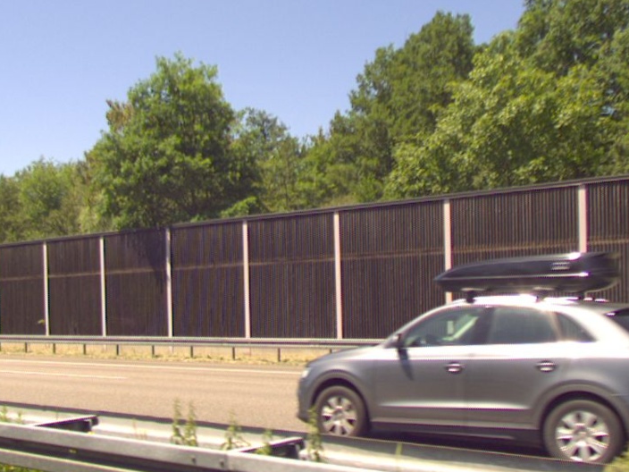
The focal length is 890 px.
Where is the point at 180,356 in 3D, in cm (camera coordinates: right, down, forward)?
(-515, 444, 3345)

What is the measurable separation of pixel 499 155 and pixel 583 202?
388cm

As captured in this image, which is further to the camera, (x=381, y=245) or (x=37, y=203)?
(x=37, y=203)

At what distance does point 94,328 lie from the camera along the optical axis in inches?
1443

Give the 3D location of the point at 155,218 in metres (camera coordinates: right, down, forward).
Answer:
(-6.73, -0.72, 37.07)

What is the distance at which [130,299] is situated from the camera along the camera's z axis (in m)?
35.3

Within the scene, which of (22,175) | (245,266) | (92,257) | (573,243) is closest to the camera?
(573,243)

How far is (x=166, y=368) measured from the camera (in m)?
27.1

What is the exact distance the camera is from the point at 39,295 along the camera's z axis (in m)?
39.0

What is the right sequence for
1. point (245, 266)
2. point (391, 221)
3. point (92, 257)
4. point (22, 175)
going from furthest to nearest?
point (22, 175) > point (92, 257) > point (245, 266) > point (391, 221)

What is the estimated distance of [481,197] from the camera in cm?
2628

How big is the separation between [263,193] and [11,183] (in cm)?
4572

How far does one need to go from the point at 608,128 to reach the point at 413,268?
22.4ft

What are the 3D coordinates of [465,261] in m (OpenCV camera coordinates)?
(4.34, 0.75, 26.47)

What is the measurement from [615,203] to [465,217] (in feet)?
13.9

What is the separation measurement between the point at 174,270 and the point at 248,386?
1494 centimetres

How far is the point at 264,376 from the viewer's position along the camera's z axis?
23.0 m

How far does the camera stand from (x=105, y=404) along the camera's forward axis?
1471cm

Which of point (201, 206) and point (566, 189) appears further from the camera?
point (201, 206)

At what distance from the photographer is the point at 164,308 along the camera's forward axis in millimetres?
34104

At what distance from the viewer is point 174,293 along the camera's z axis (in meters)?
33.8

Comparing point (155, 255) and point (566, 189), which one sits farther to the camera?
point (155, 255)

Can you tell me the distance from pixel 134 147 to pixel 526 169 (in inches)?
616
